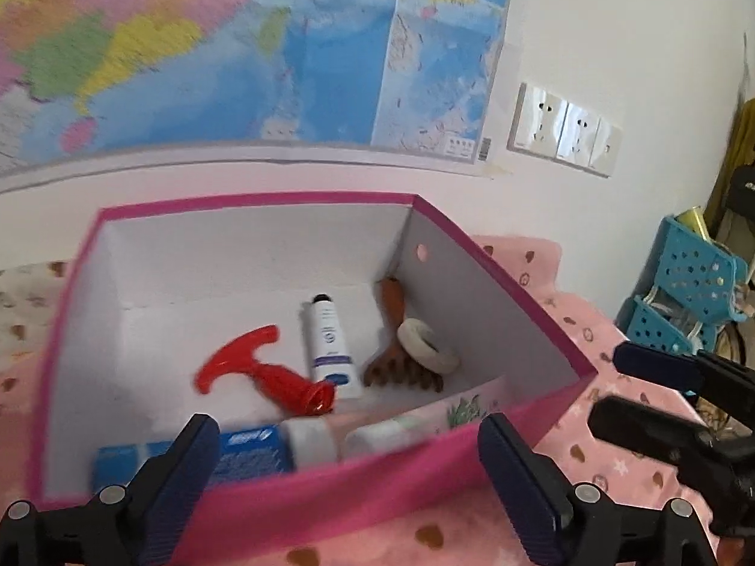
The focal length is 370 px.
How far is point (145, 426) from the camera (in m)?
0.220
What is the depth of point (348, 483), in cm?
13.3
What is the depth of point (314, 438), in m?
0.207
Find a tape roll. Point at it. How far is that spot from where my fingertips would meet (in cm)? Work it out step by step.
Where the fingertips would meet: at (347, 411), depth ~ 13.1 cm
Tape roll: at (415, 335), depth ~ 30.0 cm
Ahead = object depth - fingertip depth = 30.0 - 13.1 = 16.9 cm
Right of the fingertips ~ 5.5 cm
Down from the fingertips ~ -1.8 cm
Total distance = sqrt(ahead**2 + right**2 + down**2) = sqrt(16.9**2 + 5.5**2 + (-1.8)**2) = 17.9 cm
